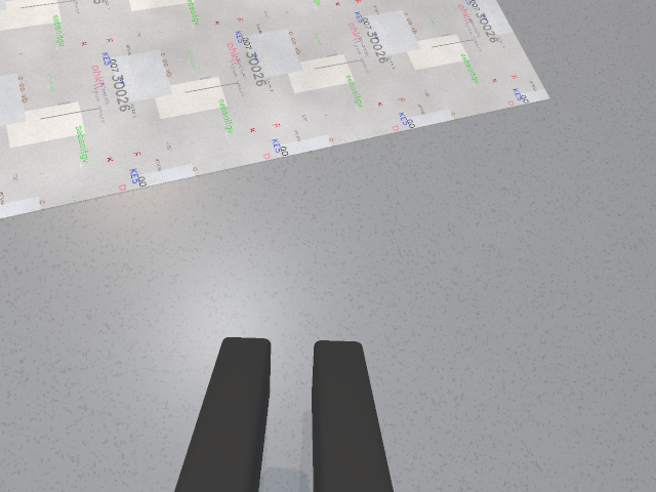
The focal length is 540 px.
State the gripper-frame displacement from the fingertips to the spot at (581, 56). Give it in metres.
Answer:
Right: 0.136 m; up: 0.087 m; forward: 0.141 m.
